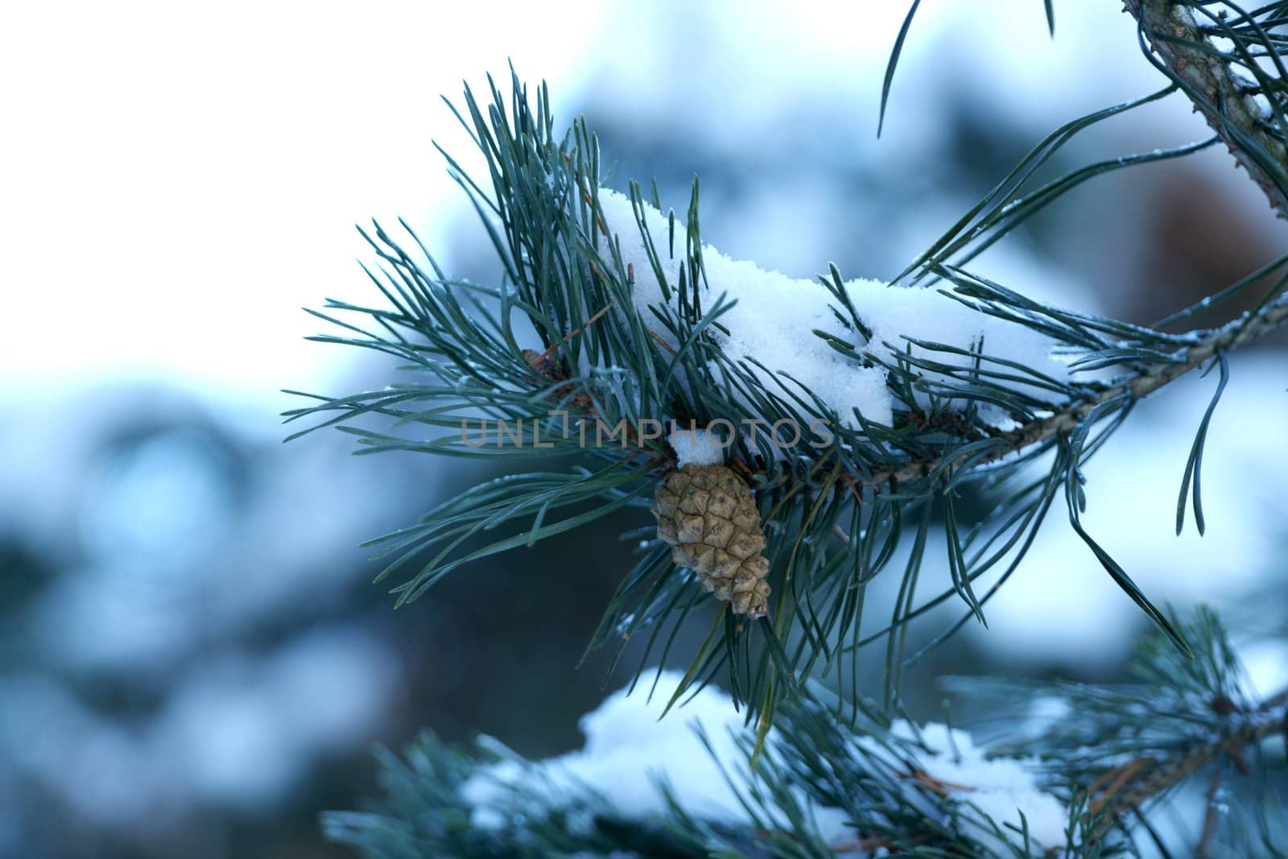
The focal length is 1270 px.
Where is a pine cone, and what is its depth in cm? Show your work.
Pixel: (715, 534)
Edges: (680, 468), (761, 616)
Size in pixels = sqrt((761 - 680)**2 + (616 - 468)**2) = 169 px
Actual size ~ 4.5 cm
Distance = focal length * actual size / size in pixels = 1270 * 4.5 / 169 = 33.8 cm
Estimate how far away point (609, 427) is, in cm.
33.6
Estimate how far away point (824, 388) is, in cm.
35.0
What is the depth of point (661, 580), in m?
0.380
